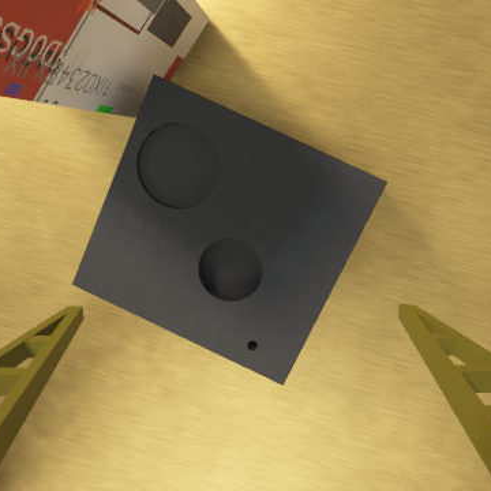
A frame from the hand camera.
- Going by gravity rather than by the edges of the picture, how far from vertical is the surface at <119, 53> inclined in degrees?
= 0
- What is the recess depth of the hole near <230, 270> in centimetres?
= 1.0
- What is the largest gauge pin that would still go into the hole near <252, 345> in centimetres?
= 0.4
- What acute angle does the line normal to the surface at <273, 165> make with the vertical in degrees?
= 0
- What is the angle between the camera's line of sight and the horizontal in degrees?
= 77
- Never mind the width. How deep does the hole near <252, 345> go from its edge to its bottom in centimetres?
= 0.6
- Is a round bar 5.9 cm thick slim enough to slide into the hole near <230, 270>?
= nope
